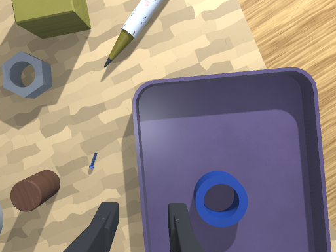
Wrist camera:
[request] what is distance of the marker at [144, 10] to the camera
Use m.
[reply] 0.253 m
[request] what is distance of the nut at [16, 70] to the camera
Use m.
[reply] 0.263 m
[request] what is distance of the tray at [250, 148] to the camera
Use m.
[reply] 0.274 m
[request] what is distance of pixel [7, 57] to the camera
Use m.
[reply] 0.273 m
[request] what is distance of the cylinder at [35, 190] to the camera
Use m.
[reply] 0.236 m
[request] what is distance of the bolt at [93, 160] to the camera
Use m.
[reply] 0.274 m
